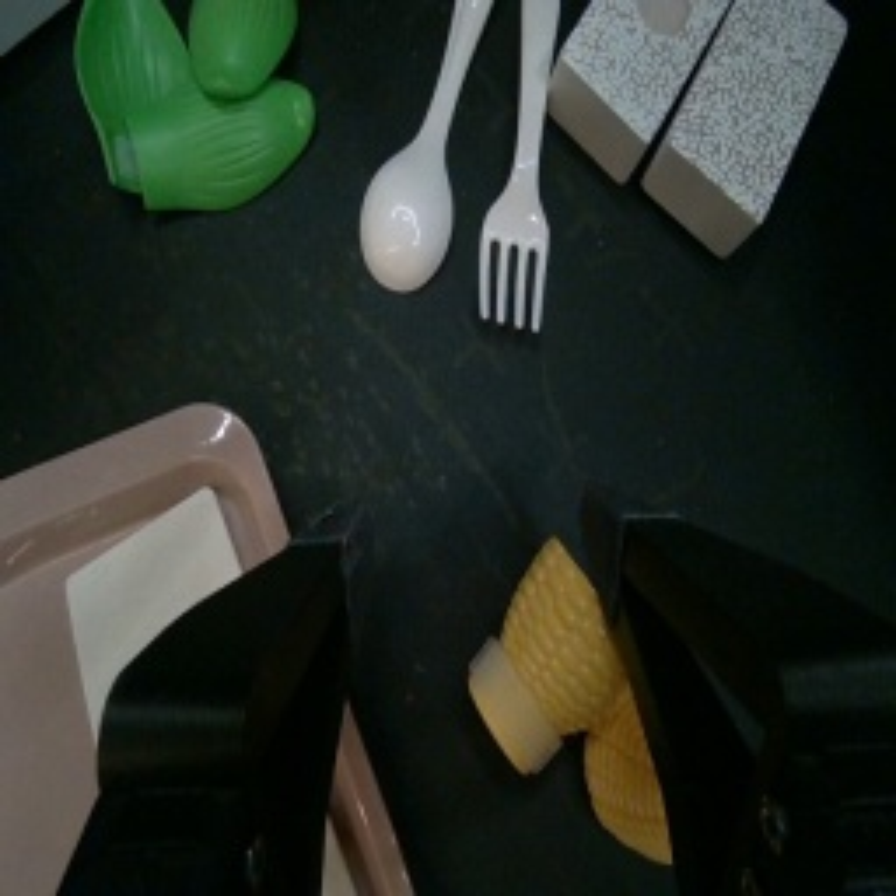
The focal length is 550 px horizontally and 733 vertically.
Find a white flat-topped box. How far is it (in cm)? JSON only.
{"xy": [729, 148], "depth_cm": 18.6}
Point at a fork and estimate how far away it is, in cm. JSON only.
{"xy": [516, 243], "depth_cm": 19.3}
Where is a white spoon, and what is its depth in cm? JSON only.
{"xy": [407, 208], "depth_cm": 18.7}
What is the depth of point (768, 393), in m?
0.196
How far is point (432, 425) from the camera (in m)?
0.187
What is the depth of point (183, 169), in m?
0.186
